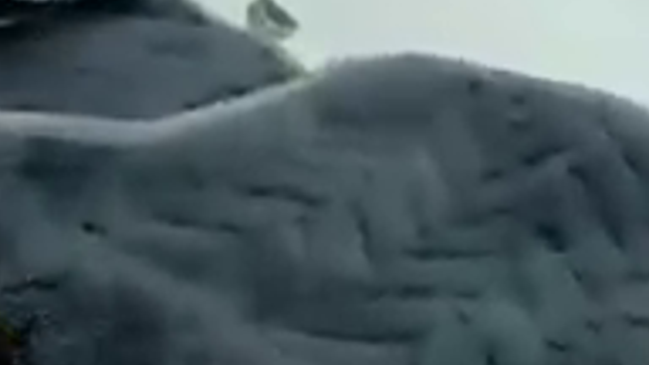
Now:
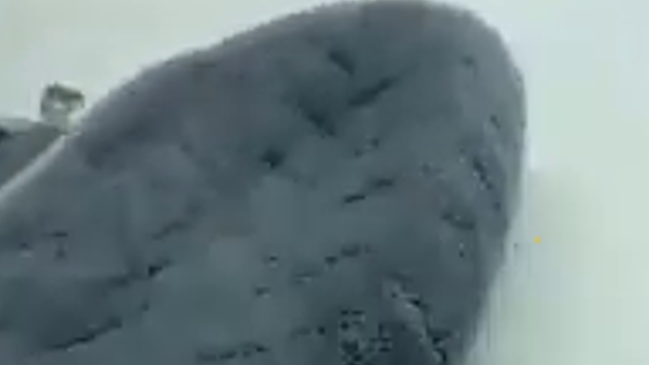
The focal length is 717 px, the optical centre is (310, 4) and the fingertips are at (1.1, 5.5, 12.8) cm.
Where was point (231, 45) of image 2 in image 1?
[511, 79]
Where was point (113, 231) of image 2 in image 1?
[358, 221]
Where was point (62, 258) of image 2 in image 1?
[304, 229]
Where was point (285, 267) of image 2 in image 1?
[568, 362]
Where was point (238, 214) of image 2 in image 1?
[515, 278]
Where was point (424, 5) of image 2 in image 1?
out of view
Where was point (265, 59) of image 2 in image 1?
[556, 117]
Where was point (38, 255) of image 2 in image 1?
[274, 211]
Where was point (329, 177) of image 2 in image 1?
[613, 289]
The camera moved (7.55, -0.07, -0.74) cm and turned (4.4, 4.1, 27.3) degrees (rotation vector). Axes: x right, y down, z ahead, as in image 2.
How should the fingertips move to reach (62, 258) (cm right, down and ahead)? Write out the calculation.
In image 1: (304, 229)
Lens distortion: too large to triangulate
Depth: about 15.8 cm
Right of the camera: about -6.0 cm
Down from the camera: about 6.1 cm
From the fingertips = (right, down, depth) - fingertips = (-6.0, 6.1, 15.8) - (1.1, 5.5, 12.8) = (-7.1, 0.6, 3.0) cm
If I closed now, would that point be between the fingertips? no
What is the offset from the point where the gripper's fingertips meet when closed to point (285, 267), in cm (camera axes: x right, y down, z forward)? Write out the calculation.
In image 1: (568, 362)
Lens distortion: too large to triangulate
Depth: about 13.1 cm
Right of the camera: about -0.5 cm
Down from the camera: about 5.1 cm
From the fingertips = (right, down, depth) - fingertips = (-0.5, 5.1, 13.1) - (1.1, 5.5, 12.8) = (-1.6, -0.4, 0.3) cm
If I closed now, would that point be between the fingertips? yes
